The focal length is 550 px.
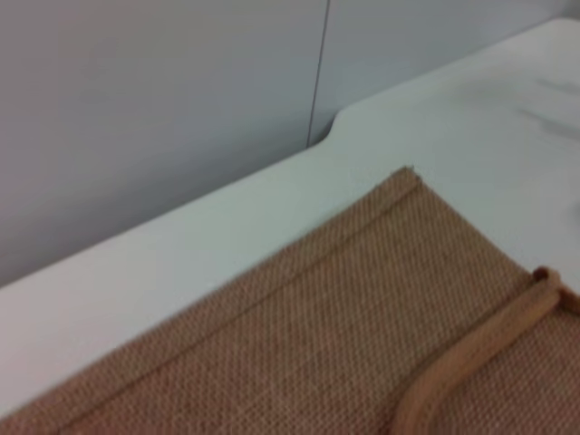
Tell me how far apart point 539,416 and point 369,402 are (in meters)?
0.075

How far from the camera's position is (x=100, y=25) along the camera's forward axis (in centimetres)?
25.2

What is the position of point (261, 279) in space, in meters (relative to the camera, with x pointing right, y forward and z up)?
(-0.012, 0.283, -0.031)

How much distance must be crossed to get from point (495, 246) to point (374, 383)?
0.415 feet

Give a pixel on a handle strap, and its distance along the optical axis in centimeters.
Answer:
[480,354], 25.6 centimeters

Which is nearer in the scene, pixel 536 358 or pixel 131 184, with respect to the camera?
pixel 536 358

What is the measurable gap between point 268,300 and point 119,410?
84 mm

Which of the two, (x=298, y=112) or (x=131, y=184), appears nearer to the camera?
(x=131, y=184)

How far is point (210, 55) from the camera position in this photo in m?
0.308

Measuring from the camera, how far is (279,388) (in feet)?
0.776

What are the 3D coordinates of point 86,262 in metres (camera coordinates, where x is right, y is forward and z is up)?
(-0.103, 0.290, -0.022)

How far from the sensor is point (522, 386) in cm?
25.1

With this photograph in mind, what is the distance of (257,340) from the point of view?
0.837 ft

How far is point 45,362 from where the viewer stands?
0.244 metres

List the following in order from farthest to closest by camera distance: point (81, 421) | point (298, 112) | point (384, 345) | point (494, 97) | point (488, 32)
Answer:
point (488, 32) > point (494, 97) > point (298, 112) > point (384, 345) > point (81, 421)

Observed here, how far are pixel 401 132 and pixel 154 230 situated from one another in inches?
8.06

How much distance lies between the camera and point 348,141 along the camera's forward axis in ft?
1.310

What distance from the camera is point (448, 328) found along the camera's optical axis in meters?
0.269
